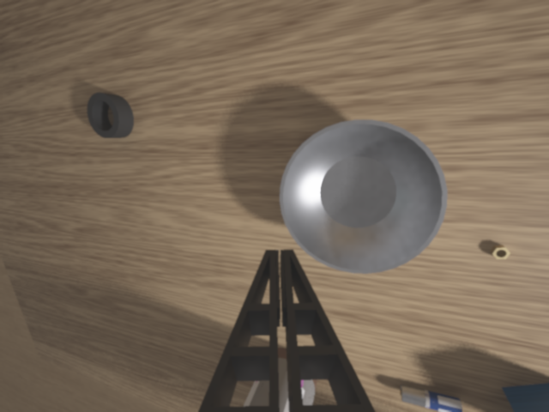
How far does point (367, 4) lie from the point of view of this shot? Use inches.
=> 7.2 inches
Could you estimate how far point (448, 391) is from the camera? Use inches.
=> 9.6 inches
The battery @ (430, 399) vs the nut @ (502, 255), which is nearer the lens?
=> The nut
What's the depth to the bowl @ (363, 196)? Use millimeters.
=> 218 millimeters
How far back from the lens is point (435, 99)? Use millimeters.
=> 185 millimeters
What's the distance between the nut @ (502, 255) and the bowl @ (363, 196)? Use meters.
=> 0.113 meters
